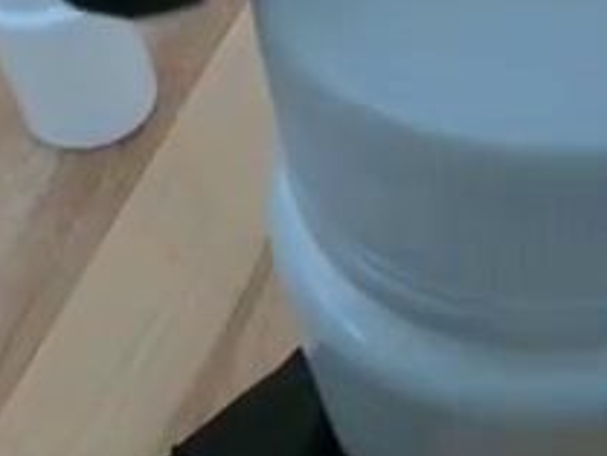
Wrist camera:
Depth of the pill bottle at <544, 181> from the viewer? Round it. ~5 centimeters
So how far is the point at <97, 361> from the pill bottle at <544, 181>? Round it. ~21 centimeters
What is the true 3D distance from the point at <88, 437> to the point at <437, 1>? Round it. ~20 centimeters
I want to know how far the point at <53, 114> is from the camera. Round it. ~27 centimeters
Estimate depth: the point at <97, 361>. Round it. ~24 centimeters
From where this photo was taken, how far away is the point at <457, 402>? Round it. ~6 centimeters
Which of the point at <352, 373> and the point at <88, 437> is the camera farther from? The point at <88, 437>
